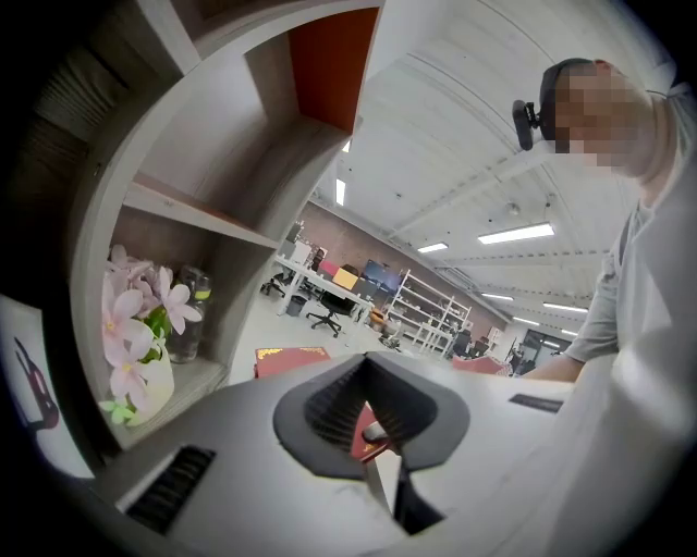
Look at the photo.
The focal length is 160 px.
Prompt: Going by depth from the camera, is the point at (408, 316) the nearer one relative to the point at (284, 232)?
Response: no

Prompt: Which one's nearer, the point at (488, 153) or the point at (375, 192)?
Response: point at (488, 153)

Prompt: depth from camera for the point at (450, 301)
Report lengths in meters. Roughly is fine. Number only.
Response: 4.8

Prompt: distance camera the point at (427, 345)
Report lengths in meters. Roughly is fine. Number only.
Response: 4.7

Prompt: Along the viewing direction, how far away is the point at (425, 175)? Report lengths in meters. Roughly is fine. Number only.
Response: 2.2

